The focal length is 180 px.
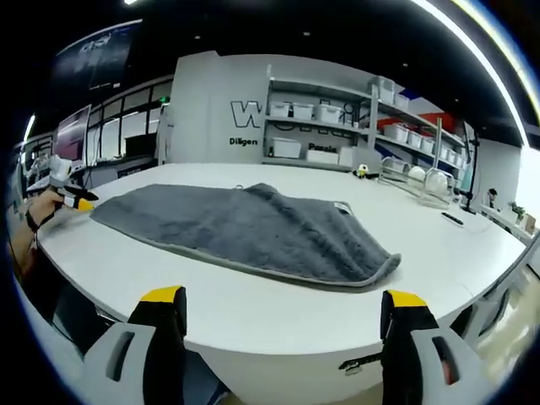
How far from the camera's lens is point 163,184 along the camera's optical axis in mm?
585

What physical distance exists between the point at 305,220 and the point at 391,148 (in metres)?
3.34

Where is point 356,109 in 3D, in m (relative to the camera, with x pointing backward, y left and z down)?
(-2.503, -1.325, -1.724)

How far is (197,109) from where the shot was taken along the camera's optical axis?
236.7 cm

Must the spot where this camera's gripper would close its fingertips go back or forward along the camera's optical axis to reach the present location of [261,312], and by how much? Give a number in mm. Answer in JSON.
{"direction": "forward", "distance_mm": 26}

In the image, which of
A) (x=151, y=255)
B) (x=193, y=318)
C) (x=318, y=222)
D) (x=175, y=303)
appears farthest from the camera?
(x=318, y=222)

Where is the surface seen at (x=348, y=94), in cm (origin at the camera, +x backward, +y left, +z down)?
(-207.9, -100.9, -168.2)

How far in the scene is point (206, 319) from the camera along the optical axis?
13.6 centimetres

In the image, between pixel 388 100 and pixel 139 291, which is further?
pixel 388 100

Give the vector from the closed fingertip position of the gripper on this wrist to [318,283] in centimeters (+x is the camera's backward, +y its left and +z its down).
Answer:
(-7.1, -3.6, 3.3)

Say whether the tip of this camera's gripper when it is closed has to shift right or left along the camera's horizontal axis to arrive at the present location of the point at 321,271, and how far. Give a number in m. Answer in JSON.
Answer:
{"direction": "right", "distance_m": 0.042}

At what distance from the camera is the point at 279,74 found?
231.2cm

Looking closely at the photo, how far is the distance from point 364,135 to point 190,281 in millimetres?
3090

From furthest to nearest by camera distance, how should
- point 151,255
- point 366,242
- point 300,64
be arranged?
point 300,64 > point 366,242 > point 151,255

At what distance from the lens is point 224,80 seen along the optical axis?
2271 millimetres

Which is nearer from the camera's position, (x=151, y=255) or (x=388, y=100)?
(x=151, y=255)

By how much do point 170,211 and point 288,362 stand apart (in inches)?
13.75

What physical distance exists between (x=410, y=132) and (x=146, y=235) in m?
3.26

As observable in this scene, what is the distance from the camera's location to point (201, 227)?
0.949 ft

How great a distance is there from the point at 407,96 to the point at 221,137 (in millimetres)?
3781

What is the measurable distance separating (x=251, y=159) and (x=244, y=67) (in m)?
1.64

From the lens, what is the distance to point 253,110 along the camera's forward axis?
252.1 cm

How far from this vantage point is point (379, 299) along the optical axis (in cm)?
16.8

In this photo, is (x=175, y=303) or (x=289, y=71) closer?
(x=175, y=303)

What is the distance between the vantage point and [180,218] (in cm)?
31.2

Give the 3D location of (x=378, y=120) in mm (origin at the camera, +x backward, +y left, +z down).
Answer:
(-2504, -1746, -1579)

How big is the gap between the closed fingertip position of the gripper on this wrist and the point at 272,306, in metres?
0.06
